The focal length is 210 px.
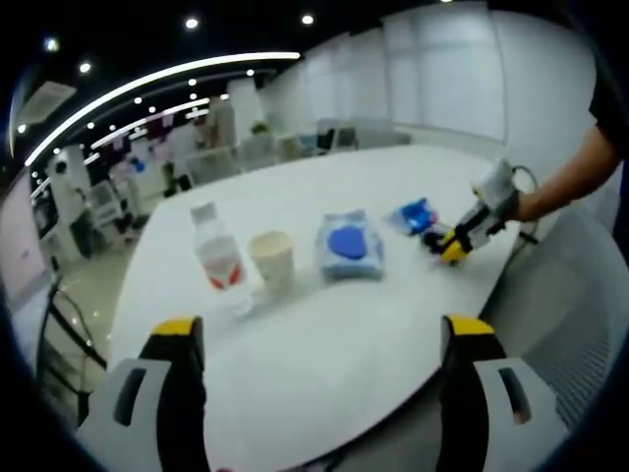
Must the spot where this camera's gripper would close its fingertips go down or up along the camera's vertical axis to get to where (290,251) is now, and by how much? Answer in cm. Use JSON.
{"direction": "up", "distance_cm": 2.3}

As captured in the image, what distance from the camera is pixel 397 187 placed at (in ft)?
2.37

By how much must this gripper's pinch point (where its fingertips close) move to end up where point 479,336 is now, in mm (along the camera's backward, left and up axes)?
(58, -75, 2)

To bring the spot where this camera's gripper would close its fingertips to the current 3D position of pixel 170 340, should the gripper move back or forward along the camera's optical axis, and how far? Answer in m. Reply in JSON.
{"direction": "back", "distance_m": 0.060}

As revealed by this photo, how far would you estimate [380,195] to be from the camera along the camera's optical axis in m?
0.66

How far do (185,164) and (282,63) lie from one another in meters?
4.85

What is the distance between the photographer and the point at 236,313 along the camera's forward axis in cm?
28.7

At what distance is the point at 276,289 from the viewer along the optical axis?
32.6 centimetres

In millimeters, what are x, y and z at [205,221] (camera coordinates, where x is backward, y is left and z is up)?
(-220, 136, 13)

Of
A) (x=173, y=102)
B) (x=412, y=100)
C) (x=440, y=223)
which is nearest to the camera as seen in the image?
(x=440, y=223)

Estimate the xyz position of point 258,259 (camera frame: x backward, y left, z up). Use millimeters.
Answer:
(-285, 88, -37)

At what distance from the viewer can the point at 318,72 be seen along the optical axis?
335.9 centimetres

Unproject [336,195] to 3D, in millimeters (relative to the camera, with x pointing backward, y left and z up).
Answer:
(-683, -51, 124)

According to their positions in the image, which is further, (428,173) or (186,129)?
(186,129)

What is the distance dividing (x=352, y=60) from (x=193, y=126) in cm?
272.5

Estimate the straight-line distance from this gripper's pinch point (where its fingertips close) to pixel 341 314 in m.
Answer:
0.18

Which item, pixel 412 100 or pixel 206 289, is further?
pixel 412 100

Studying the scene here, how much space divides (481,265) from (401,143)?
2.57 m

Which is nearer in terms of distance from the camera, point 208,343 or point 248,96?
point 208,343

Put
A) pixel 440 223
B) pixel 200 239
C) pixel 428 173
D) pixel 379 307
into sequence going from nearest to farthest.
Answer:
1. pixel 200 239
2. pixel 379 307
3. pixel 440 223
4. pixel 428 173

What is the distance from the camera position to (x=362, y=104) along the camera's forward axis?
288.4 centimetres

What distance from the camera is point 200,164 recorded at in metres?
1.39

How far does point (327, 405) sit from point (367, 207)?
50.3cm

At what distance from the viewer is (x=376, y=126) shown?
1658 mm

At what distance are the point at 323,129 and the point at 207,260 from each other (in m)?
3.13

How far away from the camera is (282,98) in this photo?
4.73 metres

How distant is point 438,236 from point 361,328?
24.9cm
